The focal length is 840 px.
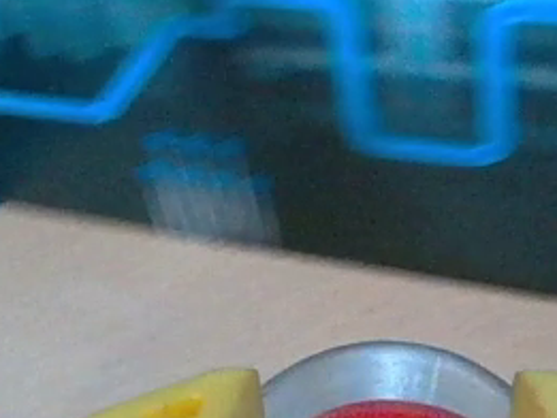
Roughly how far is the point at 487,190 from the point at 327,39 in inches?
7.13

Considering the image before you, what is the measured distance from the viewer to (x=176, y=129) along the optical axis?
0.783 meters

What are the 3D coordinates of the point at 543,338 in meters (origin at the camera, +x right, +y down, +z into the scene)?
(0.223, 0.108, 0.698)

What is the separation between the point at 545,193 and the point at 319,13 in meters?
0.229

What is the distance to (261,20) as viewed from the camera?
25.94 inches

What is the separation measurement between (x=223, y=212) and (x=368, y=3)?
300mm

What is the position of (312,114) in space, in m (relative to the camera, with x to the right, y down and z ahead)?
(0.029, -0.081, 0.701)

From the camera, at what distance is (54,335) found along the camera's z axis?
2.681 feet

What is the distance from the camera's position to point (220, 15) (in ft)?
2.207

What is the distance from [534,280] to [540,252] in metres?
0.035

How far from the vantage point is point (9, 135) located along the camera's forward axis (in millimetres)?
896

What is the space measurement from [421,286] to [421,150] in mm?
150

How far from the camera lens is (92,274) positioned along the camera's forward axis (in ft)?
2.861

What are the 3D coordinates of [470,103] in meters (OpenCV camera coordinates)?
(0.147, -0.081, 0.625)

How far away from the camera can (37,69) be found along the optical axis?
0.809 metres

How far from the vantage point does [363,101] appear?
66.8 centimetres

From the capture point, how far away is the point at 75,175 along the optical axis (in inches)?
35.28

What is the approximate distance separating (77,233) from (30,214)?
0.250 feet
